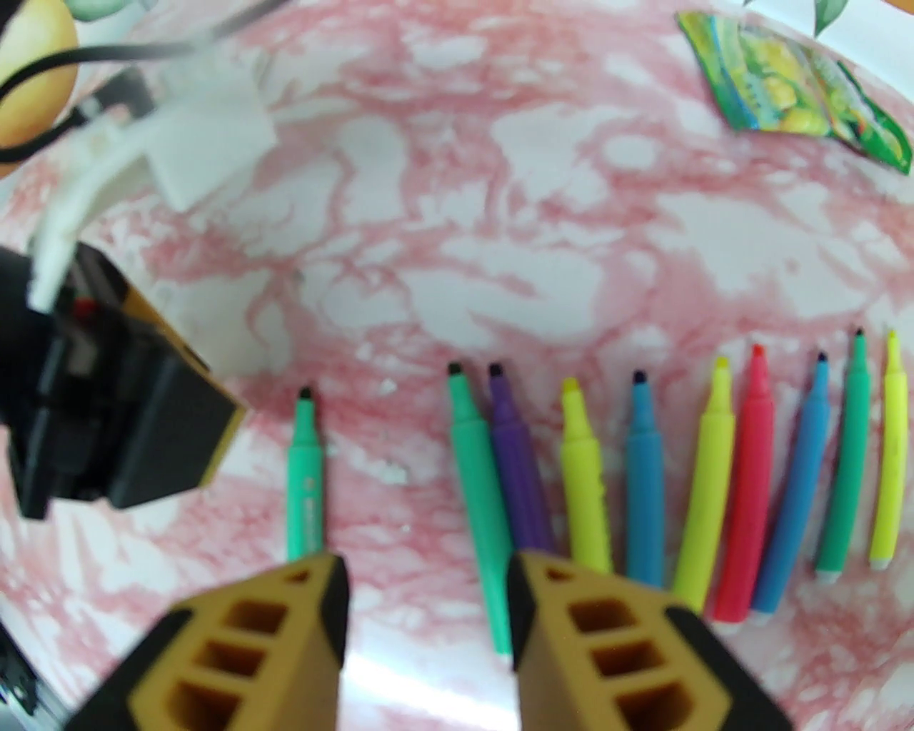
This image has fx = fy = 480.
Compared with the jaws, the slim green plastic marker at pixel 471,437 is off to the right.
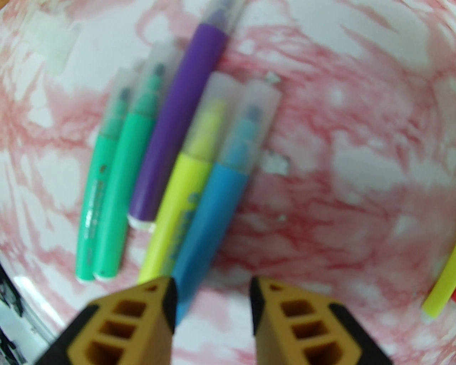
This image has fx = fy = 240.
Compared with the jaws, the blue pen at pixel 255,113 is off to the right.
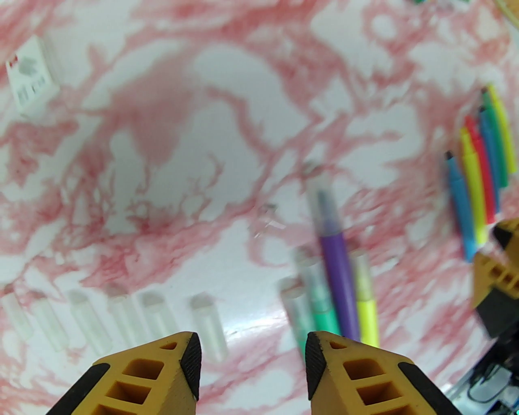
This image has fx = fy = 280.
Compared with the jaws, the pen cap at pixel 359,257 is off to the right.
